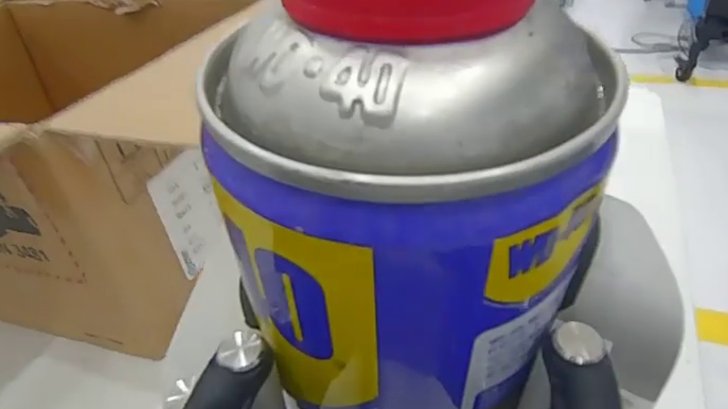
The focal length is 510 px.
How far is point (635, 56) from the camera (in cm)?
242.5
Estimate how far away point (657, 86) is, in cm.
213.0
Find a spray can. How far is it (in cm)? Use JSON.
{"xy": [409, 129], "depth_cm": 6.2}
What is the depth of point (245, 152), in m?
0.066
